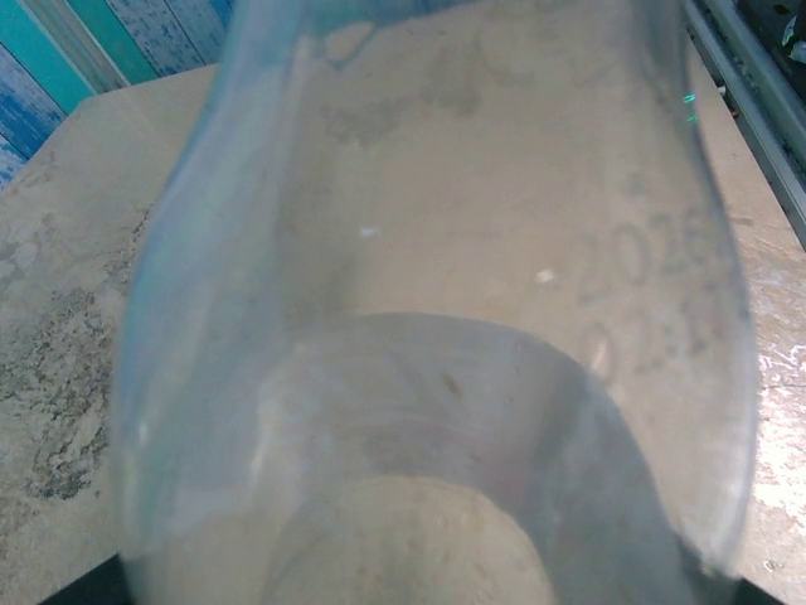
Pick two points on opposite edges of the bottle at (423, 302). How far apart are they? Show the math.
Physical span: about 38.0 cm
Opposite edges: (129, 302), (746, 302)
Span in the image = 746 - 129 = 617 px
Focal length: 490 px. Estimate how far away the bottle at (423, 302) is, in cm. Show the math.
Distance = focal length * physical span / span in the image = 490 * 38.0 / 617 = 30.2 cm
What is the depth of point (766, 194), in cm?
26.1
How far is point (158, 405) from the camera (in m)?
0.280
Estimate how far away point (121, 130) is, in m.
0.566
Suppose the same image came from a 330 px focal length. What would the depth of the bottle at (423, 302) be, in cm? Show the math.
Distance = focal length * physical span / span in the image = 330 * 38.0 / 617 = 20.3 cm
